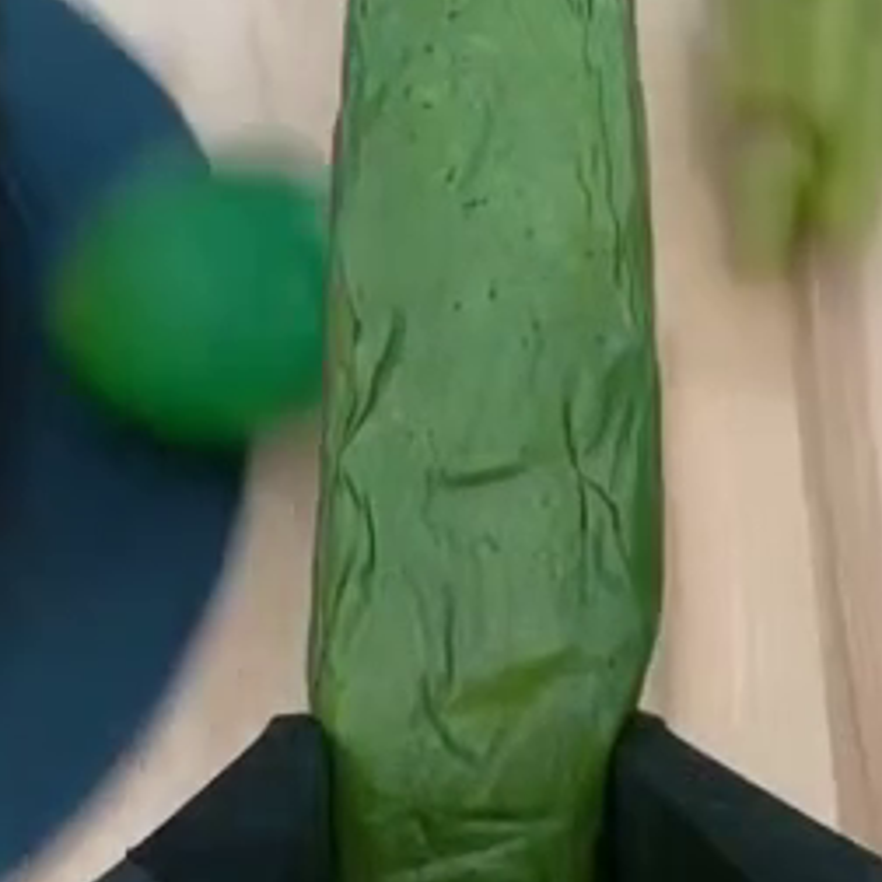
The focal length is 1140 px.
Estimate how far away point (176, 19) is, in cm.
36.0
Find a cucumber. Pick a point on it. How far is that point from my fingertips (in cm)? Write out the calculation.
Where the fingertips would meet: pixel (464, 779), depth ≈ 11.0 cm
Cucumber: pixel (481, 467), depth ≈ 9.9 cm
Forward = object depth - fingertip depth = 9.9 - 11.0 = -1.1 cm
Right of the fingertips ≈ 0.1 cm
Down from the fingertips ≈ -2.9 cm
Straight-line distance = sqrt(forward^2 + right^2 + down^2) = sqrt((-1.1)^2 + 0.1^2 + (-2.9)^2) = 3.1 cm
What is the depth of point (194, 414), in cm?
25.9
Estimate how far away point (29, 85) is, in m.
0.341
